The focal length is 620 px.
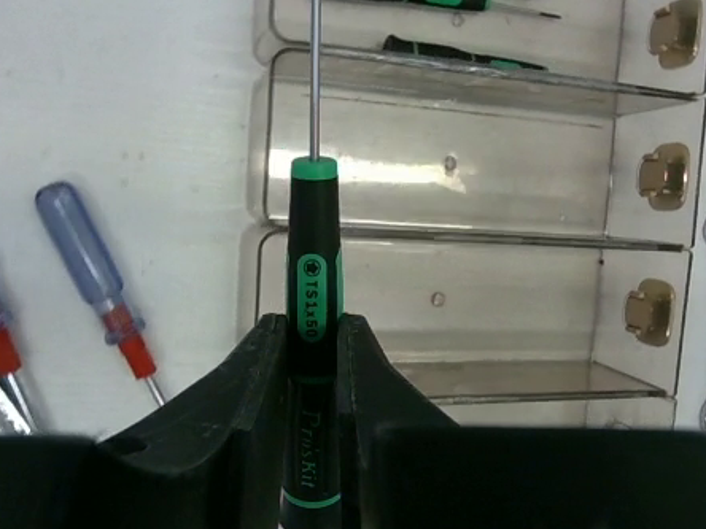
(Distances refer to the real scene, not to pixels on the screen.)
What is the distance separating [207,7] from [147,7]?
0.094ft

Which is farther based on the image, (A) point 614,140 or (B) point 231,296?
(A) point 614,140

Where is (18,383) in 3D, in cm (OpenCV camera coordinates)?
(-16.2, 5.8, 29.5)

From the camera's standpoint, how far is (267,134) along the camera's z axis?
0.315 m

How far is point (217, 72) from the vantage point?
0.305 metres

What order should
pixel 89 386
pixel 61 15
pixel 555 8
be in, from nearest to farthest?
pixel 61 15 → pixel 89 386 → pixel 555 8

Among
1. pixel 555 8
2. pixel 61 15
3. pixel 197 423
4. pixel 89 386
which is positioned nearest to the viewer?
pixel 197 423

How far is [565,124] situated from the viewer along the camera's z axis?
14.20 inches

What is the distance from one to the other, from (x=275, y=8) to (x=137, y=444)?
0.912 ft

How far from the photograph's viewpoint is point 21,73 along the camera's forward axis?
0.921ft

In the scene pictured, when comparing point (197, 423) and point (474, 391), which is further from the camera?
point (474, 391)

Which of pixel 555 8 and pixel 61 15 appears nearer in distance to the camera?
pixel 61 15

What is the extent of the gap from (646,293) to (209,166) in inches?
9.88

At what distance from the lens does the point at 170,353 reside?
31.4 centimetres

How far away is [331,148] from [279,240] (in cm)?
5.6

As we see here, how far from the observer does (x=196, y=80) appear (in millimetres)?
303

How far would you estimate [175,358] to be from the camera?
31.5cm

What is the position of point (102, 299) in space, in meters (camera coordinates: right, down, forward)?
(-0.120, 0.017, 0.293)

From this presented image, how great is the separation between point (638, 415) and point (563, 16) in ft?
0.759

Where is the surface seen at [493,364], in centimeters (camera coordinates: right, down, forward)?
(8.2, 5.8, 36.4)

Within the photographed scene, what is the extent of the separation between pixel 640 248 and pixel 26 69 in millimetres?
334

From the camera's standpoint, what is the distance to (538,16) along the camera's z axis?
13.70 inches

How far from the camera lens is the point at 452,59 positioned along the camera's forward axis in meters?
0.326
